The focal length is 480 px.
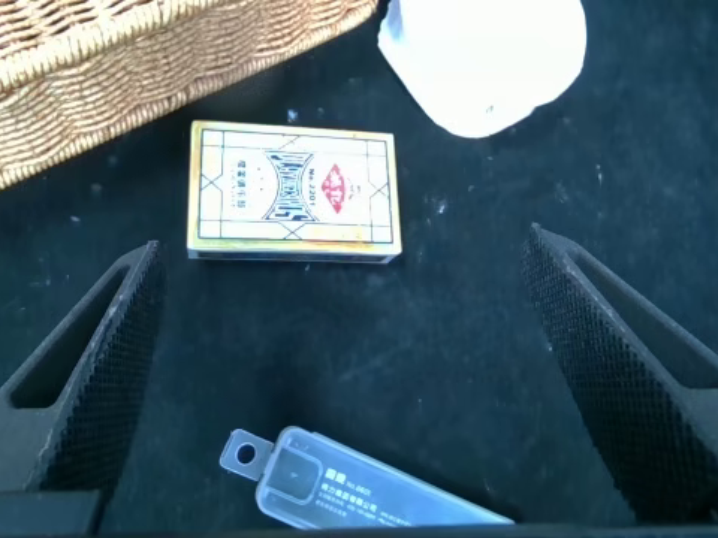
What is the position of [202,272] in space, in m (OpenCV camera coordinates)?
(-0.072, 0.002, 0.215)

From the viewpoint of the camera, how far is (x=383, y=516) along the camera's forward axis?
198 millimetres

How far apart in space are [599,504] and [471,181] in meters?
0.17

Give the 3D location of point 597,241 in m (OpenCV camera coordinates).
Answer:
(0.126, -0.015, 0.272)

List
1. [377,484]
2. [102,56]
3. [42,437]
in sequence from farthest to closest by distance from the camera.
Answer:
[377,484] → [102,56] → [42,437]

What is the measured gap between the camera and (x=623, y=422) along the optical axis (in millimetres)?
90

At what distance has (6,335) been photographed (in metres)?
0.19

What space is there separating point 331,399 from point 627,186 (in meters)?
0.20

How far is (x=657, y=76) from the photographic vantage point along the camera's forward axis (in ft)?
1.03

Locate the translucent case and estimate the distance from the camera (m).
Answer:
[368,490], 0.199 m

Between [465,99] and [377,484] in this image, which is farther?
[465,99]

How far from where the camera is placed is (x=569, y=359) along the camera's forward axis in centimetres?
10.6

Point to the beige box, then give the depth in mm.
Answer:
(293, 193), 217 mm

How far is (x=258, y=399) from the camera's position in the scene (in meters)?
0.21

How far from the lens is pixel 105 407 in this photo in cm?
8.1

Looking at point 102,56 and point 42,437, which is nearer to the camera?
point 42,437

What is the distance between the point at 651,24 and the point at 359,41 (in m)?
0.19

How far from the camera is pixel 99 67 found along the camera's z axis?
0.569 ft

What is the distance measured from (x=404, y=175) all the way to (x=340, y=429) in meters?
0.13
